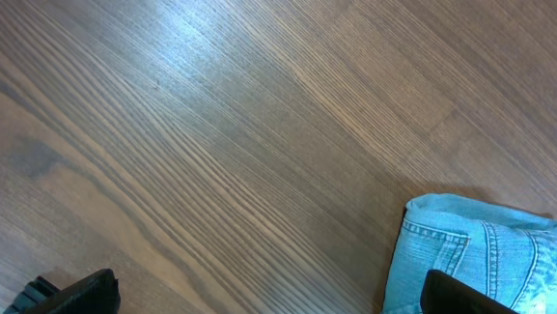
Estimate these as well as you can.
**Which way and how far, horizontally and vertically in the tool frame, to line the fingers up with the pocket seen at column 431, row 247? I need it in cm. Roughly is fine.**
Go 17 cm right and 14 cm down.

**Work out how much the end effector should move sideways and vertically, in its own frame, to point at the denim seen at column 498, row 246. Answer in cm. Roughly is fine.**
The gripper should go 23 cm right and 13 cm down.

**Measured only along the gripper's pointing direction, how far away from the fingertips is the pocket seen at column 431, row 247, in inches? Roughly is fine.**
I'd say 7 in.

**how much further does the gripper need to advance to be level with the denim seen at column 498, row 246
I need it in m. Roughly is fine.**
Roughly 0.18 m.

